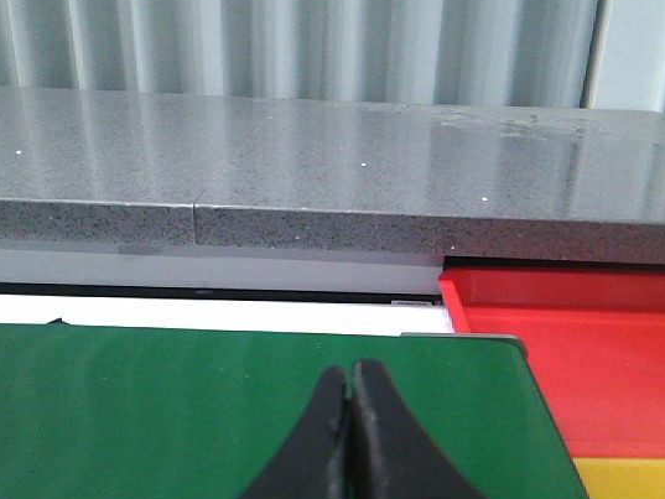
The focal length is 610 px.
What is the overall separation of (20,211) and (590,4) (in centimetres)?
85.3

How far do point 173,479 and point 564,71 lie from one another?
91.9cm

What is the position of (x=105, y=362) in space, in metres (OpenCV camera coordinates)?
(-0.129, 0.064, 0.353)

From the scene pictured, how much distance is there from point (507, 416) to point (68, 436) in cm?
21.6

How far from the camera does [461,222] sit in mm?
522

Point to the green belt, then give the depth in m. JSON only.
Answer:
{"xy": [204, 407], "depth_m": 0.316}

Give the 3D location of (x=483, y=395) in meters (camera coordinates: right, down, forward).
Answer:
(0.082, 0.079, 0.331)

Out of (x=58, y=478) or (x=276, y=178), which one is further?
(x=276, y=178)

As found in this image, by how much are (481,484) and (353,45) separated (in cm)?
81.5

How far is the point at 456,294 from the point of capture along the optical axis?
523 millimetres

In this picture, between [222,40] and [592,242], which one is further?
[222,40]

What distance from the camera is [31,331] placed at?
381 millimetres

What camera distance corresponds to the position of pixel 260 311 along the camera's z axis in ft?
1.814

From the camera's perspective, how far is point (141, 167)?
0.631 m

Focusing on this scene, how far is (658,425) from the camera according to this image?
41.1cm

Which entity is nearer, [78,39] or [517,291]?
[517,291]

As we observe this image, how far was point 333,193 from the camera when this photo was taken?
1.874 ft

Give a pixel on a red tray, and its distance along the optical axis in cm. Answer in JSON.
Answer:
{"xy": [624, 358], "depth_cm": 48.5}

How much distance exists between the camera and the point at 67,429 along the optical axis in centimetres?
30.0
